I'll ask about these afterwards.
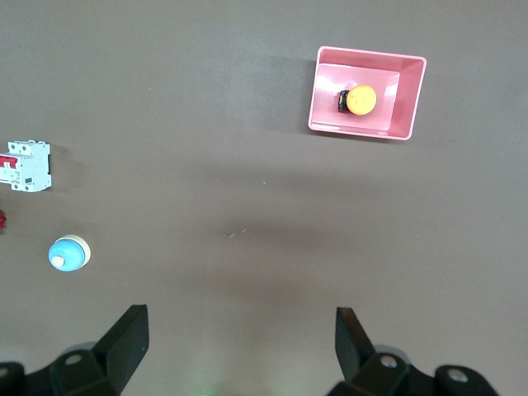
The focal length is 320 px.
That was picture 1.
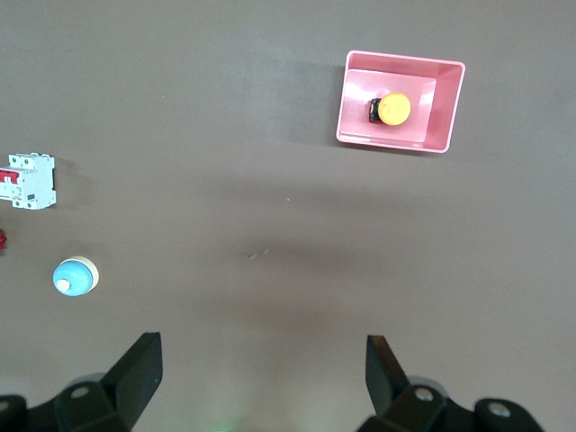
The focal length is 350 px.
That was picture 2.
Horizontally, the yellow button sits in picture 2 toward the right.
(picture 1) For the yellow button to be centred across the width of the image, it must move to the left.
